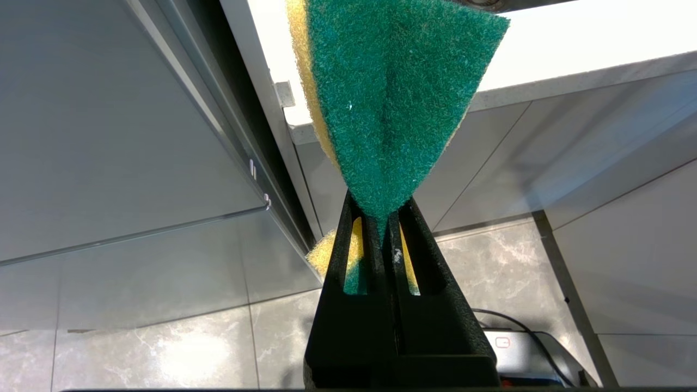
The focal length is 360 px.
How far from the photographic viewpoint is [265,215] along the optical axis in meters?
0.408

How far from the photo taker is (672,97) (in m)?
0.510

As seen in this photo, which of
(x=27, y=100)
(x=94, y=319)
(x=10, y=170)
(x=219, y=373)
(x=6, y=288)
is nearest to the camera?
(x=27, y=100)

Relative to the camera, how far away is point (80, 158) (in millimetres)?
246

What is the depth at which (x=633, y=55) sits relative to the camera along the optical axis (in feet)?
1.236

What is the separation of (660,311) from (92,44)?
3.392 ft

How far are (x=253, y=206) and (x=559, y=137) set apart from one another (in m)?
0.498

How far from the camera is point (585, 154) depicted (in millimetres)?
684

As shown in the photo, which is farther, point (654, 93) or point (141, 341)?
point (141, 341)

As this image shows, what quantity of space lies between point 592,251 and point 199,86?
1031mm

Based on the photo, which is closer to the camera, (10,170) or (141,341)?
(10,170)

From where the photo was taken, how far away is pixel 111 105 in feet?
0.679

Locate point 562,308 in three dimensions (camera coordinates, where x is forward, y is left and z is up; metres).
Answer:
(1.088, -0.662, -0.341)

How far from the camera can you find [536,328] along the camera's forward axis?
3.500 feet

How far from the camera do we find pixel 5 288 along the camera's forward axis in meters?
0.457

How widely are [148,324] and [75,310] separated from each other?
0.405 meters

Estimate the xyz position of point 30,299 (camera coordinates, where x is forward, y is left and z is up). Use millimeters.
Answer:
(528, 480, -151)

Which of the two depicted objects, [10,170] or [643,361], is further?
[643,361]

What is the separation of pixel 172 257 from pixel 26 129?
0.309 metres

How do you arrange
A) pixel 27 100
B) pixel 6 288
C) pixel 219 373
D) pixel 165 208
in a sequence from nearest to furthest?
pixel 27 100, pixel 165 208, pixel 6 288, pixel 219 373

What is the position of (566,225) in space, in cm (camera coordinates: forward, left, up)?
(100.2, -62.1, -7.4)

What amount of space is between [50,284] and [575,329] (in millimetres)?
1269

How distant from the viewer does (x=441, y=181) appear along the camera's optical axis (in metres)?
0.656
